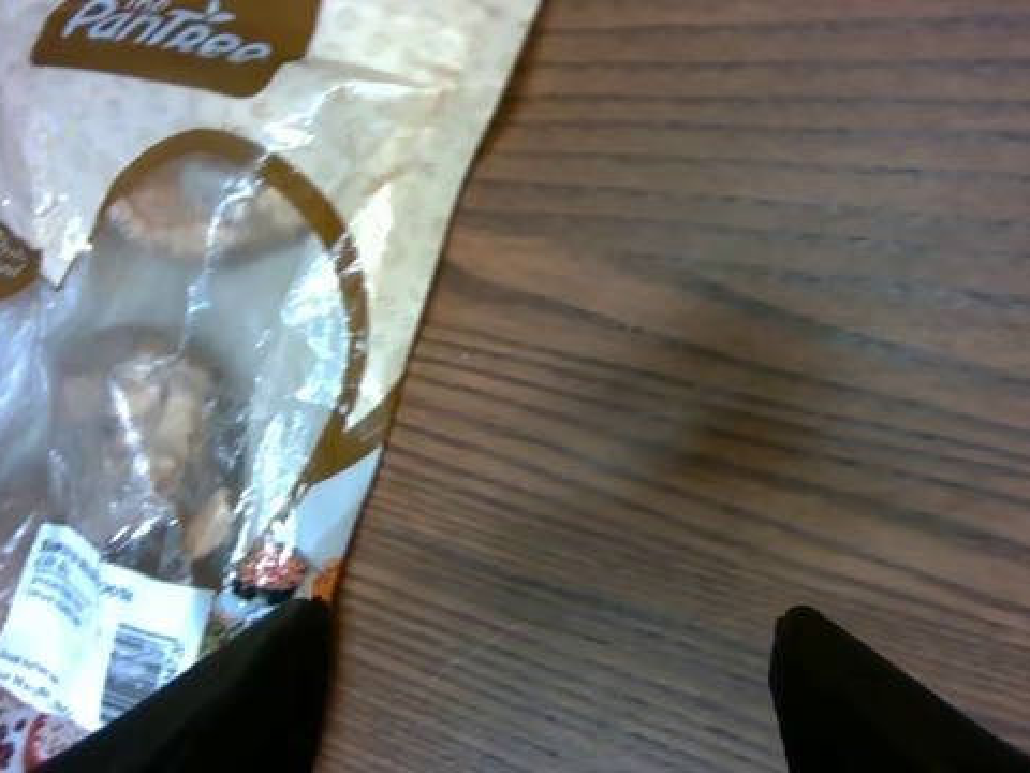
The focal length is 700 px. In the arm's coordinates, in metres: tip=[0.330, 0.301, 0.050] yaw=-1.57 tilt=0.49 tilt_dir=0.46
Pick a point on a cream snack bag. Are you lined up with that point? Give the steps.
Cream snack bag: at (140, 372)
Going straight down, the gripper lands at: (616, 549)
Offset right in the image ≈ -0.101 m
Offset up in the image ≈ 0.037 m
Image right, in the arm's axes = (cos(yaw), sin(yaw)) = (cos(-1.57), sin(-1.57)) = (0.001, -1.000)
Image up, in the arm's axes = (-sin(yaw), cos(yaw)) = (1.000, 0.001)
Move = offset right · image right + offset up · image up = -0.101 · (0.001, -1.000) + 0.037 · (1.000, 0.001) = (0.037, 0.101) m
Target = tip + move = (0.330, 0.301) + (0.037, 0.101) = (0.367, 0.402) m
Distance to move = √(0.037² + 0.101²) = 0.108 m
Lined up (within 0.02 m)? 0.108 ≥ 0.02, so no
